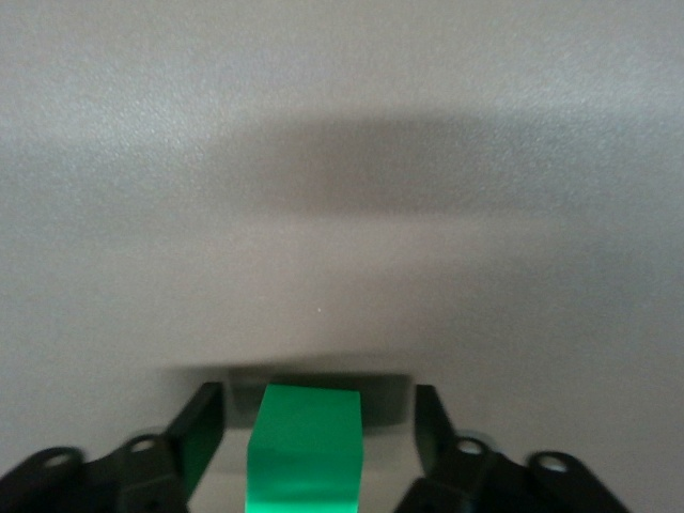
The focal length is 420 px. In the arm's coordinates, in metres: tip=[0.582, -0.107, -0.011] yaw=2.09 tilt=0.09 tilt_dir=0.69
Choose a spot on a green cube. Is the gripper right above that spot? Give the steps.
Green cube: at (307, 449)
Spot straight below the gripper: (319, 417)
Error right in the image: about -0.001 m
Error up in the image: about 0.013 m (as if seen from straight overhead; perspective puts the point's pixel below the landing spot)
Image right, in the arm's axes = (cos(yaw), sin(yaw)) = (cos(2.09), sin(2.09)) = (-0.496, 0.868)
Image up, in the arm's axes = (-sin(yaw), cos(yaw)) = (-0.868, -0.496)
Move = error right * image right + error up * image up = -0.001 * (-0.496, 0.868) + 0.013 * (-0.868, -0.496) = (-0.011, -0.007) m
Target = tip + move = (0.582, -0.107) + (-0.011, -0.007) = (0.571, -0.114) m
Length of the move = sqrt((-0.011)^2 + (-0.007)^2) = 0.013 m
Lined up (within 0.02 m)? 0.013 < 0.02, so yes
